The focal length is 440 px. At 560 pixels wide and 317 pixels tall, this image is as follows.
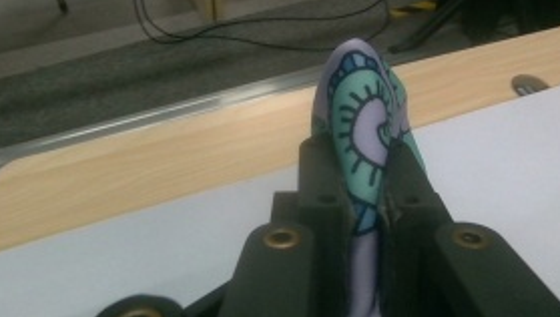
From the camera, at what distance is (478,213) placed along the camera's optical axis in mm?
351

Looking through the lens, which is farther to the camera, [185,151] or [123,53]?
[123,53]

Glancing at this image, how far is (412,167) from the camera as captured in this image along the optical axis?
92 mm

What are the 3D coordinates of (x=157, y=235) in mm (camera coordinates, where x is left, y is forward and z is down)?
(89, 329, 57)

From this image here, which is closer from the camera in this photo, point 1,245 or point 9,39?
point 1,245

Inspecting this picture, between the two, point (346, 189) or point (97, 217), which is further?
point (97, 217)

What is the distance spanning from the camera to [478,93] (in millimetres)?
471

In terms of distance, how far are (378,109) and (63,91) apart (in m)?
1.41

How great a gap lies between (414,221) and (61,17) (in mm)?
1704

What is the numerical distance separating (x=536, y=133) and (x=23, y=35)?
1.56 meters

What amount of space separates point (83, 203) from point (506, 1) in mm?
1488

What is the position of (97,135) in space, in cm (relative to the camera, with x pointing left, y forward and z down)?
(50.0, 123.3, -6.5)

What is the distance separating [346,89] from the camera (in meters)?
0.10

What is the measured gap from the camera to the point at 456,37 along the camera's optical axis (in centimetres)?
156.8

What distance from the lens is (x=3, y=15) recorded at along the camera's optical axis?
1508 millimetres

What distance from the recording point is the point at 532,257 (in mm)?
329

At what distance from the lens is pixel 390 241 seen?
0.08m

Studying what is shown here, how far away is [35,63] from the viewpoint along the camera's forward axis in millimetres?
1385

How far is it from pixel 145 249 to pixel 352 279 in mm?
263

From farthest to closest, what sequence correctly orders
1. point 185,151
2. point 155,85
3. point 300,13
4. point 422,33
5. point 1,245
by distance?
point 300,13, point 422,33, point 155,85, point 185,151, point 1,245

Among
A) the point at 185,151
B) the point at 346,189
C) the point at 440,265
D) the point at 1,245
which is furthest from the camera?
the point at 185,151

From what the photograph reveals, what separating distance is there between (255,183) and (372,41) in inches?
52.04

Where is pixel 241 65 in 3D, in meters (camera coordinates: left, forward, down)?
(0.123, 1.435, -0.308)
